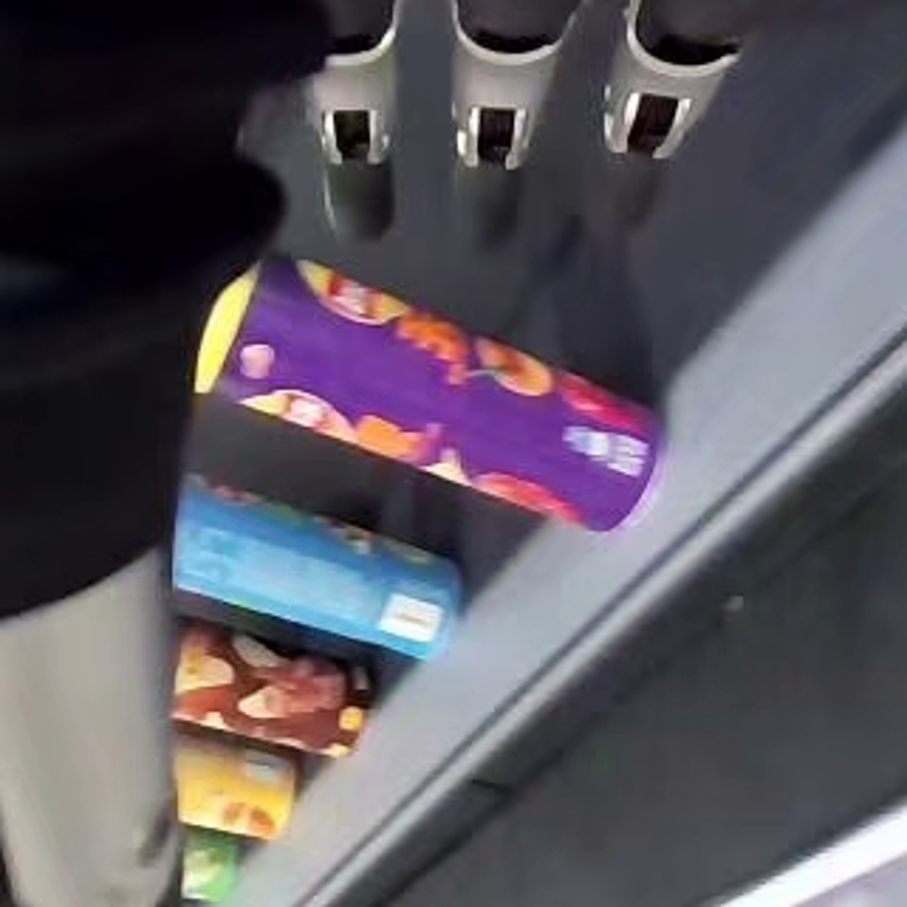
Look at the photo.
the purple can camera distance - 0.337 metres
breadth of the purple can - 0.060 metres
